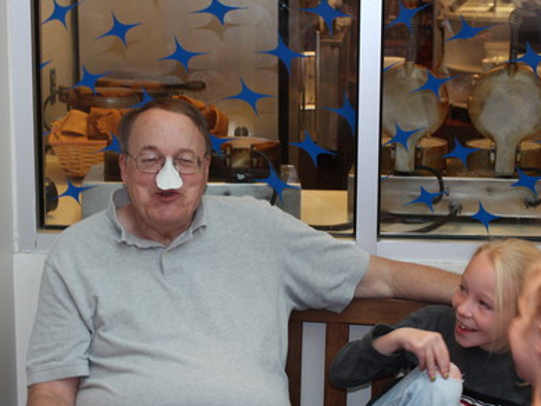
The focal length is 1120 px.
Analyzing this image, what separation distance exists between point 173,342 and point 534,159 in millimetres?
973

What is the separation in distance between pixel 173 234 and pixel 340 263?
38 cm

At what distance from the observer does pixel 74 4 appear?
2.64 metres

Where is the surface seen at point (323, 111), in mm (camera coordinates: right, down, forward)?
(124, -214, 2656)

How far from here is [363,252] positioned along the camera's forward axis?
2.55 m

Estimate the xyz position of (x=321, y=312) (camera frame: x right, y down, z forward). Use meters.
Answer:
(0.12, 0.25, 2.58)

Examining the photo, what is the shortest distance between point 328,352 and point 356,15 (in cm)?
78

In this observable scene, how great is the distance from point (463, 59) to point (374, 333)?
2.38ft

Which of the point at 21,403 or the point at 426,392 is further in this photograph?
the point at 21,403

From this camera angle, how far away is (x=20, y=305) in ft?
8.80

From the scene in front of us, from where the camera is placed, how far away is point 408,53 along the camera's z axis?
262cm

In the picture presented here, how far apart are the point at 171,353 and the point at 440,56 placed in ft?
3.06

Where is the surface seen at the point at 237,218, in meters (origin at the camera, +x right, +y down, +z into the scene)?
(-0.07, 0.04, 2.49)

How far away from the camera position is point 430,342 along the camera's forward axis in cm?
213

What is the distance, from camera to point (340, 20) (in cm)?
261

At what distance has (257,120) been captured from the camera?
268 centimetres

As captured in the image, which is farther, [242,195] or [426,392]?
[242,195]

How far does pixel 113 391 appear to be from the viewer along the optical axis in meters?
2.29

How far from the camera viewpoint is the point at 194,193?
2383mm

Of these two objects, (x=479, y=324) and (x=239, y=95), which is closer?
(x=479, y=324)

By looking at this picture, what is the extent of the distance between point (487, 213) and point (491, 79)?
320mm
